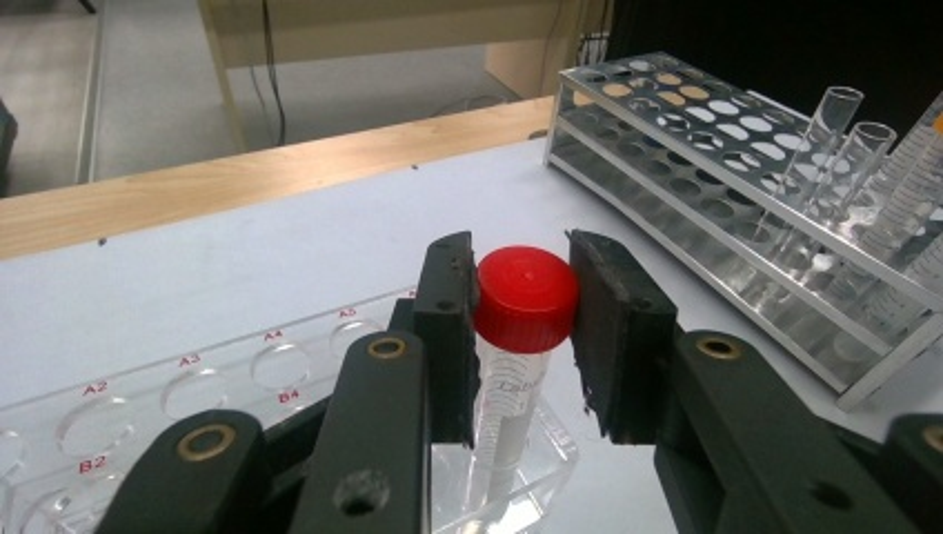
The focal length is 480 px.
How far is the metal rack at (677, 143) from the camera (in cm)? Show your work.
Actual size ≈ 24.1 cm
Opposite edges: (588, 66), (924, 348)
Size in the image = √((924 − 588)² + (348 − 66)²) = 439 px
Depth = focal length × actual size ÷ size in the image = 480 × 24.1 ÷ 439 = 26.4 cm
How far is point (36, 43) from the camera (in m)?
2.140
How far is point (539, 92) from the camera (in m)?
1.927
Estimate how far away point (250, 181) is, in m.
0.365
